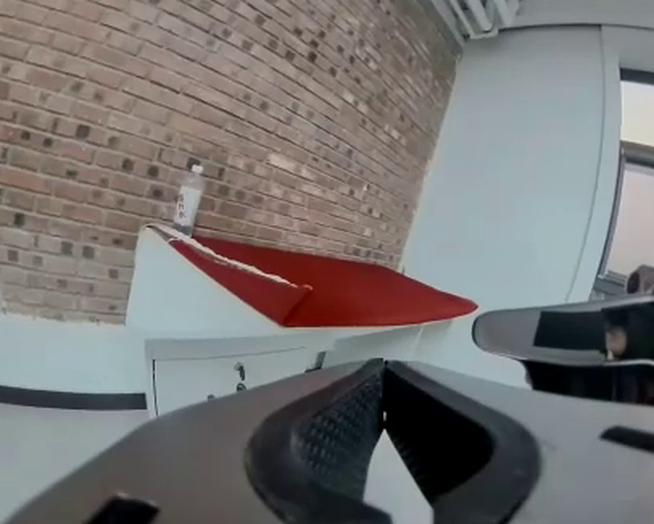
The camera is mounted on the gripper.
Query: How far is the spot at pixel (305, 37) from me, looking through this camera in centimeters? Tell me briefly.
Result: Depth: 78.6 cm.
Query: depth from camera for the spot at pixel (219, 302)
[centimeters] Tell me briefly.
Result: Close to 44.1 cm.
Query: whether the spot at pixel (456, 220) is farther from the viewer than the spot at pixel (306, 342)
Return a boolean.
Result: true
